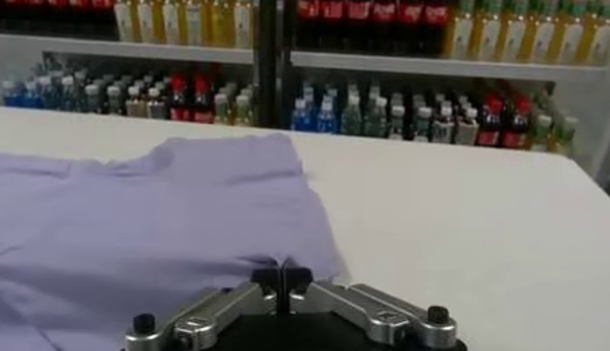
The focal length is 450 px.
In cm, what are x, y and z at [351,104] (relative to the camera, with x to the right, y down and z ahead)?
(13.9, -21.3, 138.1)

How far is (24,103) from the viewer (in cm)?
145.9

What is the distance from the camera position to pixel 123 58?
5.374 ft

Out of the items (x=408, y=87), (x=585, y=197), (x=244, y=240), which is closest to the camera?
(x=244, y=240)

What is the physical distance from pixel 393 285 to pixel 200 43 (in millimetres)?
1185

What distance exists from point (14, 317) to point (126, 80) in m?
1.387

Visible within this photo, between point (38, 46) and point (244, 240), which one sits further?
point (38, 46)

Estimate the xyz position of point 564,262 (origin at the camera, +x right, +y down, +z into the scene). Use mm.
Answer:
(219, 74, 378)

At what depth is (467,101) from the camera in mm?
1441

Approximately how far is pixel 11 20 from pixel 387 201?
1462 mm

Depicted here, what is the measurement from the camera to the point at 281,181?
0.471 m

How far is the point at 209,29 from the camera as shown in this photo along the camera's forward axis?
53.15 inches

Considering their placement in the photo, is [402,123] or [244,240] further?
[402,123]

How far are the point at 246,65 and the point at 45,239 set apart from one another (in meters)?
1.276

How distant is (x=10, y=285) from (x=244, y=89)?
124.6cm

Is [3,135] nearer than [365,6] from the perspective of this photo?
Yes

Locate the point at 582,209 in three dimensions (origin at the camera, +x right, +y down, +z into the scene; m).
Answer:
(0.279, 0.035, 0.455)

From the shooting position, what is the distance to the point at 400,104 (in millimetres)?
1431

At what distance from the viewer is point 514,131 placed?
1366 millimetres

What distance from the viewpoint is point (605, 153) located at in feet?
3.895

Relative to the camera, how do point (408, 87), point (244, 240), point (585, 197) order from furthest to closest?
point (408, 87)
point (585, 197)
point (244, 240)

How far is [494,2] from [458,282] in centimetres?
112.2

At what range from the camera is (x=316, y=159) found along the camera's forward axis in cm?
52.7
